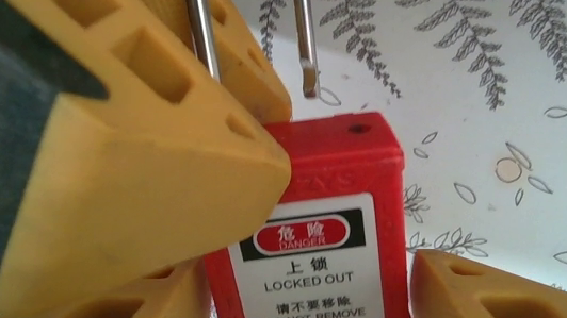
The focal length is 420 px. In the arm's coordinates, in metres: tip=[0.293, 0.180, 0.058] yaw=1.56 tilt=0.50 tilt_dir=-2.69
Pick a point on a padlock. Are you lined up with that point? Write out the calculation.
Padlock: at (312, 261)
Going straight down, the gripper lands at: (310, 273)
Error right in the picture ≈ 0.004 m
Error up in the picture ≈ 0.008 m
Picture right, in the arm's axes = (cos(yaw), sin(yaw)) = (cos(1.56), sin(1.56)) = (0.011, 1.000)
Picture up, in the arm's axes = (-sin(yaw), cos(yaw)) = (-1.000, 0.011)
Move = error right * picture right + error up * picture up = 0.004 * (0.011, 1.000) + 0.008 * (-1.000, 0.011) = (-0.008, 0.004) m
Goal = tip + move = (0.293, 0.180) + (-0.008, 0.004) = (0.285, 0.184) m
Length of the move = sqrt((-0.008)^2 + 0.004^2) = 0.009 m
Lined up (within 0.02 m)? 0.009 < 0.02, so yes
